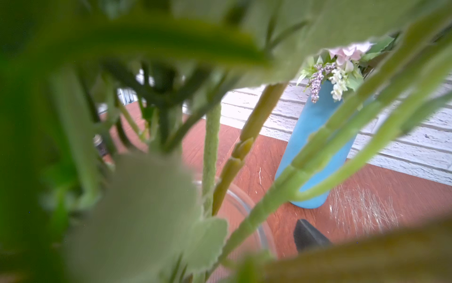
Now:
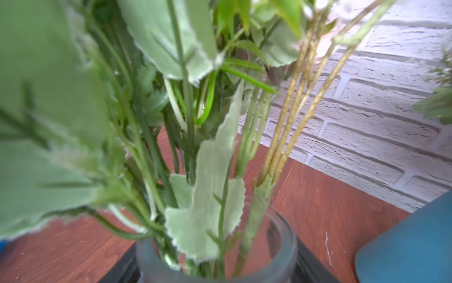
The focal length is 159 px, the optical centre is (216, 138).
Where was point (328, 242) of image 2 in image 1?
[261, 173]
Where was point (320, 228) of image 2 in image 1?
[257, 166]
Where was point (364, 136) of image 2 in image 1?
[284, 102]
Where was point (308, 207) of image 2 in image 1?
[250, 156]
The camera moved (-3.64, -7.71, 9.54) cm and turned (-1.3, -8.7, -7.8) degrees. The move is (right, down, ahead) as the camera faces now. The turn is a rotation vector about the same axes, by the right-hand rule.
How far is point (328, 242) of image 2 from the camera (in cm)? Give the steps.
In image 1: (261, 173)
Lens distortion: small, but non-square pixels can throw off triangulation
Depth by eye ~ 26.6 cm
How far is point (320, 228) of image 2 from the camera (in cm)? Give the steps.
In image 1: (257, 166)
Lens distortion: small, but non-square pixels can throw off triangulation
Depth by eye ~ 28.5 cm
